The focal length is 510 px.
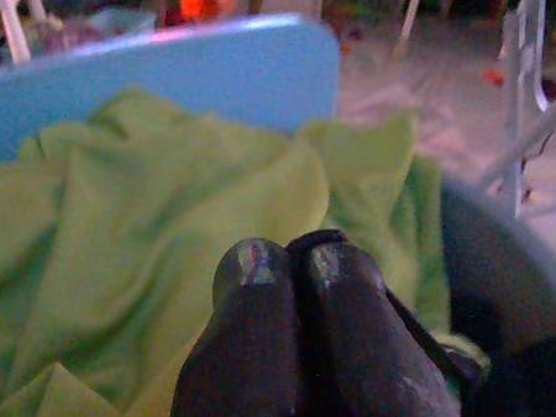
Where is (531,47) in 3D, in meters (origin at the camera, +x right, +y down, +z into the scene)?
(0.365, -0.231, 0.745)

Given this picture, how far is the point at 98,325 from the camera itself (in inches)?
7.37

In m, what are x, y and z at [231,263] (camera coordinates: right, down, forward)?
(-0.008, 0.009, 0.084)

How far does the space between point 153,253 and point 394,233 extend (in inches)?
5.02

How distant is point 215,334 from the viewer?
0.217 feet

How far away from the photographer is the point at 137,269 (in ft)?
0.68

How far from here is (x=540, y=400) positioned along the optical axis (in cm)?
18.3

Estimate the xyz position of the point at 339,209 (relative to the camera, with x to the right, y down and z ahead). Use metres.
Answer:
(0.031, 0.001, 0.259)

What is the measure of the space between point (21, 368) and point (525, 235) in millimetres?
246

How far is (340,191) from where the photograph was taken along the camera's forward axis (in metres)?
0.27

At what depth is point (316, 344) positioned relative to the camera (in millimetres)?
69

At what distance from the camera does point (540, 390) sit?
18.7cm

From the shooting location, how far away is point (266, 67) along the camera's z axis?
402mm

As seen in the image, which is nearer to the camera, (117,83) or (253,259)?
(253,259)

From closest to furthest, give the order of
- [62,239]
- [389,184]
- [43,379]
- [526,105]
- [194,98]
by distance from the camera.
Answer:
1. [43,379]
2. [62,239]
3. [389,184]
4. [194,98]
5. [526,105]

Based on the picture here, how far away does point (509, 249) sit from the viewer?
0.27 meters

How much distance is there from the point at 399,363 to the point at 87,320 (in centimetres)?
15.4

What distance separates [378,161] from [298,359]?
0.24 meters

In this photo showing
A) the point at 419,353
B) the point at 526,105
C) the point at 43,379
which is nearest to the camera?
the point at 419,353

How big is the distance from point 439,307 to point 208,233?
137 mm

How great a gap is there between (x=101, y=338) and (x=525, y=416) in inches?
6.30

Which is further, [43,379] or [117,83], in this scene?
[117,83]

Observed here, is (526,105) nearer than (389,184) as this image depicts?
No
